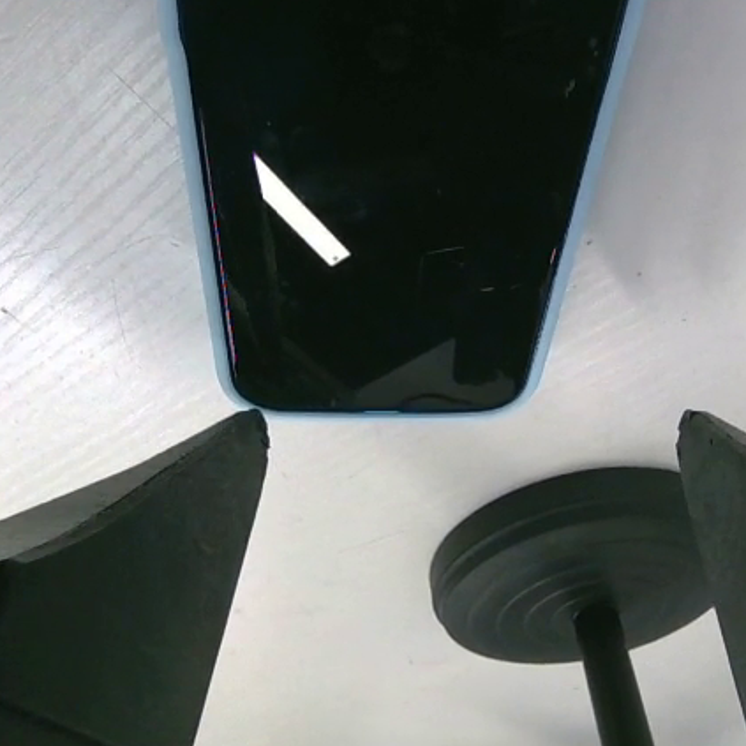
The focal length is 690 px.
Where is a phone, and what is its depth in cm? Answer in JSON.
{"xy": [397, 78], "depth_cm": 12.2}
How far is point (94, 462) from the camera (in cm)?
18.6
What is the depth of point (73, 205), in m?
0.134
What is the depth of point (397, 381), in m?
0.165
